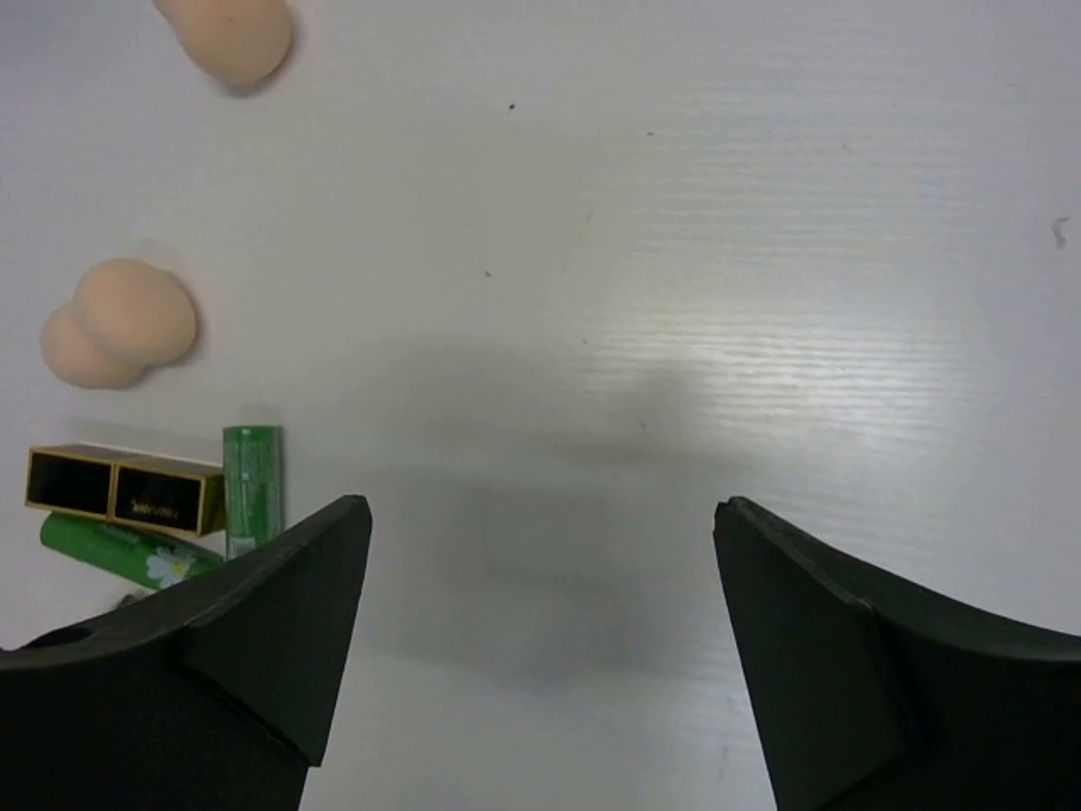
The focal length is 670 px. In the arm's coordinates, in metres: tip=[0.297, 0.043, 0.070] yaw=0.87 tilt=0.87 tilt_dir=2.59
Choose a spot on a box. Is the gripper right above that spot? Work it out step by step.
Box: pixel (132, 489)
Where the gripper would land: (587, 475)
Gap right in the image ≈ -0.164 m
Gap up in the image ≈ -0.005 m
Image right, in the arm's axes = (cos(yaw), sin(yaw)) = (cos(0.87), sin(0.87)) = (0.645, 0.764)
Image up, in the arm's axes = (-sin(yaw), cos(yaw)) = (-0.764, 0.645)
Move = gap right * image right + gap up * image up = -0.164 * (0.645, 0.764) + (-0.005) * (-0.764, 0.645) = (-0.102, -0.129) m
Goal = tip + move = (0.297, 0.043) + (-0.102, -0.129) = (0.195, -0.086) m
Length of the move = sqrt((-0.102)^2 + (-0.129)^2) = 0.164 m
Lined up (within 0.02 m)? 0.164 >= 0.02, so no
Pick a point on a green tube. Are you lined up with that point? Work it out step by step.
Green tube: pixel (147, 558)
Where the gripper would land: (587, 475)
Gap right in the image ≈ -0.162 m
Gap up in the image ≈ -0.031 m
Image right, in the arm's axes = (cos(yaw), sin(yaw)) = (cos(0.87), sin(0.87)) = (0.645, 0.764)
Image up, in the arm's axes = (-sin(yaw), cos(yaw)) = (-0.764, 0.645)
Move = gap right * image right + gap up * image up = -0.162 * (0.645, 0.764) + (-0.031) * (-0.764, 0.645) = (-0.081, -0.144) m
Goal = tip + move = (0.297, 0.043) + (-0.081, -0.144) = (0.216, -0.101) m
Length of the move = sqrt((-0.081)^2 + (-0.144)^2) = 0.165 m
Lined up (within 0.02 m)? 0.165 >= 0.02, so no
